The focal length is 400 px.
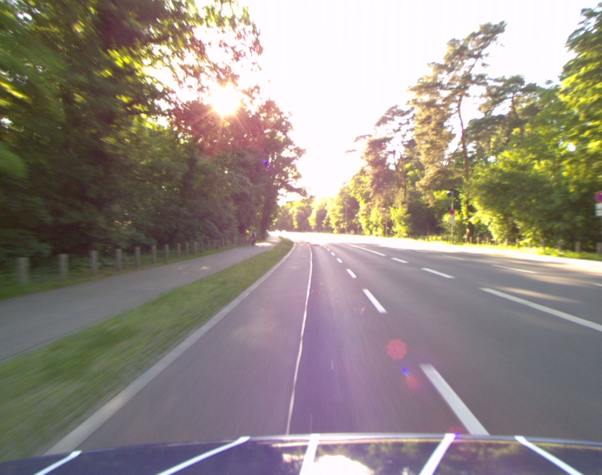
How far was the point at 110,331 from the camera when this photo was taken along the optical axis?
6828 millimetres

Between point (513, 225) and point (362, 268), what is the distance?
19.2 metres

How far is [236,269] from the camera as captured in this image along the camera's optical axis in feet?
53.9

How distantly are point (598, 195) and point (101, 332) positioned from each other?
74.1 ft

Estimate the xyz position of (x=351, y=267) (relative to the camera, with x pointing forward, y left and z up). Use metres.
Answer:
(17.19, -2.20, -1.30)

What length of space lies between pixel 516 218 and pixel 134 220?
25.0 m

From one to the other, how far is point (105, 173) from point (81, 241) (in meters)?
2.93

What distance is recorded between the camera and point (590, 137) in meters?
21.1

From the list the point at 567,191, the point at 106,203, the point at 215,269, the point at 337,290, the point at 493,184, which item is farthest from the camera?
the point at 493,184

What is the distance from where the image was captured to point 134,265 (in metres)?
18.3

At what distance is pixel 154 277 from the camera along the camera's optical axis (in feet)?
47.5

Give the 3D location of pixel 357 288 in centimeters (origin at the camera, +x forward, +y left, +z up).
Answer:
(1122, -160, -145)

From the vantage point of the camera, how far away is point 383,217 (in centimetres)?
7434

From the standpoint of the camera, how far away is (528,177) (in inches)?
1093

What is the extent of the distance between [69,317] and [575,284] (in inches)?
484

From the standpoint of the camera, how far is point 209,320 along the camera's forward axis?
25.6 feet

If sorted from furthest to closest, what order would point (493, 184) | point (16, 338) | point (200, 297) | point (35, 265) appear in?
point (493, 184)
point (35, 265)
point (200, 297)
point (16, 338)

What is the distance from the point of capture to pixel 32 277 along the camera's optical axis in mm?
13202

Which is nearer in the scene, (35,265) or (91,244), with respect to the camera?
(35,265)

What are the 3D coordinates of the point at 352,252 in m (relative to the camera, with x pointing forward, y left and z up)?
(27.56, -3.63, -1.02)

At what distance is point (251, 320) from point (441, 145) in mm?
32319

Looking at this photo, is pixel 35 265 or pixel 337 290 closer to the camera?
pixel 337 290
